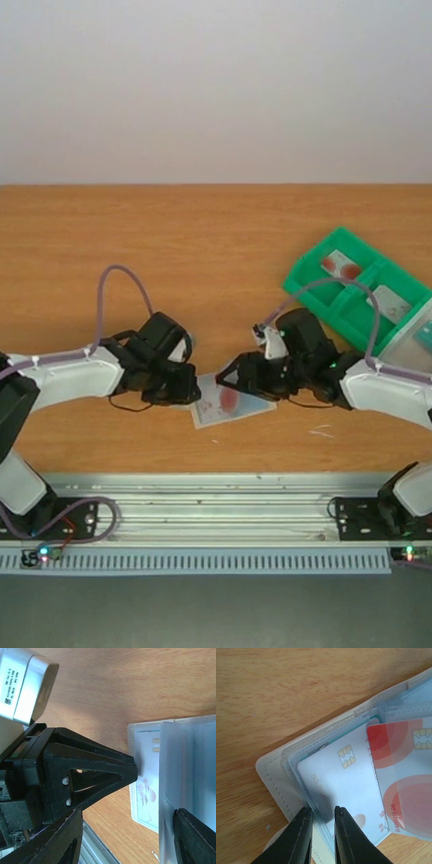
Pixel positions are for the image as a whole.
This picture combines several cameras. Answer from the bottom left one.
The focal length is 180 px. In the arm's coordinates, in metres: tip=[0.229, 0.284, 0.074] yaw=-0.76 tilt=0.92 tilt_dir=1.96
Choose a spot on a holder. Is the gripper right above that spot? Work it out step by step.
Holder: at (143, 737)
Going straight down, the gripper lands at: (178, 797)
Error right in the image ≈ -0.051 m
Error up in the image ≈ 0.040 m
Image right, in the arm's axes = (cos(yaw), sin(yaw)) = (cos(-0.76), sin(-0.76)) = (0.725, -0.689)
Image up, in the arm's axes = (-sin(yaw), cos(yaw)) = (0.689, 0.725)
Move = error right × image right + error up × image up = -0.051 × (0.725, -0.689) + 0.040 × (0.689, 0.725) = (-0.009, 0.064) m
New position = tip + move = (0.229, 0.284) + (-0.009, 0.064) = (0.220, 0.348) m
Length of the move = √((-0.009)² + 0.064²) = 0.065 m
Lined up (within 0.02 m)? 0.065 ≥ 0.02, so no
